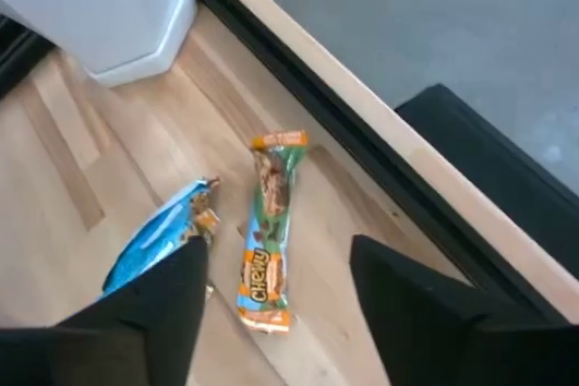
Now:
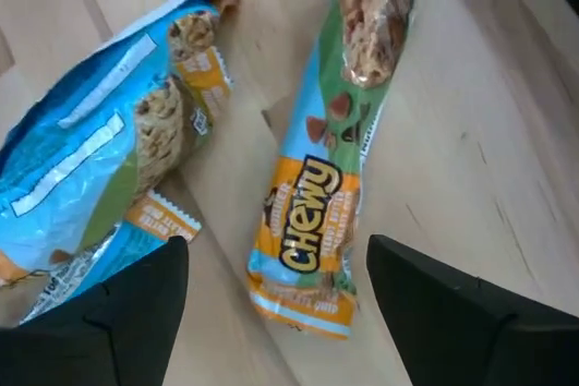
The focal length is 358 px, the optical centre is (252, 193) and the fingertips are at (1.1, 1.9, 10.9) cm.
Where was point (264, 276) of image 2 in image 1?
[245, 307]
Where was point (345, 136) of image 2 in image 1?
[268, 238]
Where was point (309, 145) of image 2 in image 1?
[255, 243]
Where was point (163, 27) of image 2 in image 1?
[186, 200]
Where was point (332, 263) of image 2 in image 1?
[273, 295]
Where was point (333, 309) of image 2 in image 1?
[279, 318]
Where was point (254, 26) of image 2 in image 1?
[227, 187]
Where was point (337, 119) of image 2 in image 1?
[264, 231]
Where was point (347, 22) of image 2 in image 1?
[263, 190]
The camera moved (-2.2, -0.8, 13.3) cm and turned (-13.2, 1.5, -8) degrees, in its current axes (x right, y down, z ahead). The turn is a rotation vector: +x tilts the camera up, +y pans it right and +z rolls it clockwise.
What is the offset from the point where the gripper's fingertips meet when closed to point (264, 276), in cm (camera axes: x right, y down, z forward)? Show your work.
Match in image 1: (245, 307)
Lens distortion: small
Without the rotation = (245, 307) rotated by (13.2, -1.5, 8) degrees = (227, 219)
Parallax in y = 219 - 276 = -57 px
Pixels from centre = 219 - 193 = 26 px
Depth = (focal length × move down - pixels from centre × move ahead) / parallax = (358 × (-0.8) - 26 × 13.3) / (-57) = (-286.4 - 345.8) / (-57) = -632.2 / (-57) = 11.1 cm
Right of the camera = (x - centre x) × depth / focal length = (264 - 252) × 11.1 / 358 = 0.4 cm
Down from the camera = (y - centre y) × depth / focal length = (276 - 193) × 11.1 / 358 = 2.6 cm
From the fingertips = (right, down, depth) - fingertips = (0.4, 2.6, 11.1) - (1.1, 1.9, 10.9) = (-0.7, 0.7, 0.2) cm
Between the fingers? yes
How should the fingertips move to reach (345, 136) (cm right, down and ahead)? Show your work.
Match in image 1: (268, 238)
Lens distortion: small
Without the rotation = (268, 238) rotated by (13.2, -1.5, 8) degrees = (258, 157)
Parallax in x = 258 - 345 = -87 px
Pixels from centre = 258 - 252 = 6 px
Depth = (focal length × move right - pixels from centre × move ahead) / parallax = (358 × (-2.2) - 6 × 13.3) / (-87) = (-787.6 - 79.8) / (-87) = -867.4 / (-87) = 10.0 cm
Right of the camera = (x - centre x) × depth / focal length = (345 - 252) × 10.0 / 358 = 2.6 cm
Down from the camera = (y - centre y) × depth / focal length = (136 - 193) × 10.0 / 358 = -1.6 cm
From the fingertips = (right, down, depth) - fingertips = (2.6, -1.6, 10.0) - (1.1, 1.9, 10.9) = (1.5, -3.5, -0.9) cm
Between the fingers? no
